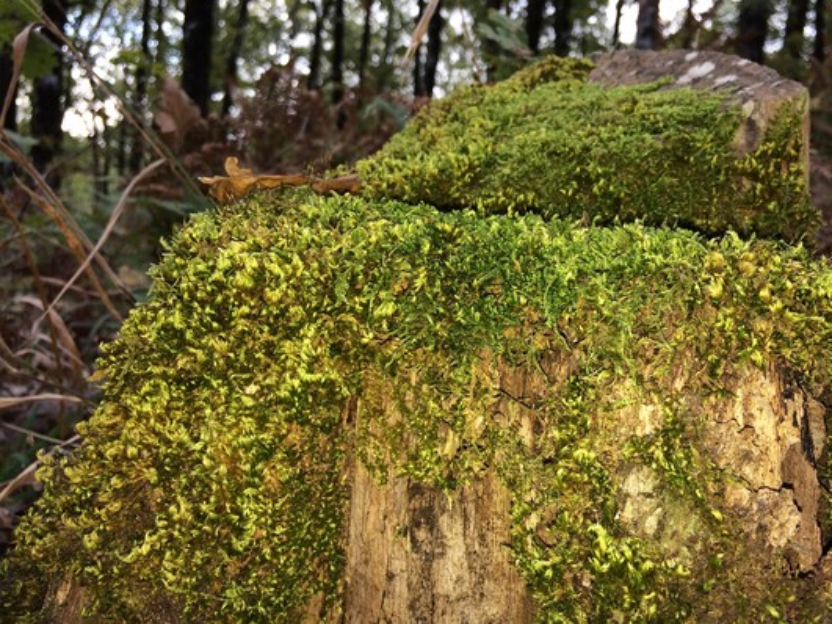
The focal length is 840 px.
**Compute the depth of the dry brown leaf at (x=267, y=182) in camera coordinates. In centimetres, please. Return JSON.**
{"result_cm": 45.3}

